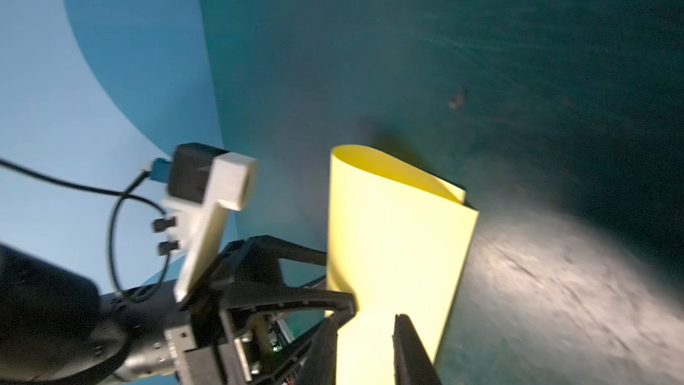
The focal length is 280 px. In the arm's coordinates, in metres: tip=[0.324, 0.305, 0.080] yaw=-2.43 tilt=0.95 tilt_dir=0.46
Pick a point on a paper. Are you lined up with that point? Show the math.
Paper: at (401, 222)
Going straight down, the gripper lands at: (465, 267)
Offset right in the image ≈ -0.030 m
Offset up in the image ≈ 0.014 m
Image right, in the arm's axes = (cos(yaw), sin(yaw)) = (cos(-2.43), sin(-2.43)) = (-0.757, -0.653)
Image up, in the arm's axes = (-sin(yaw), cos(yaw)) = (0.653, -0.757)
Move = offset right × image right + offset up × image up = -0.030 × (-0.757, -0.653) + 0.014 × (0.653, -0.757) = (0.032, 0.009) m
New position = tip + move = (0.324, 0.305) + (0.032, 0.009) = (0.356, 0.314) m
Length of the move = √(0.032² + 0.009²) = 0.033 m
Lined up (within 0.02 m)? 0.033 ≥ 0.02, so no
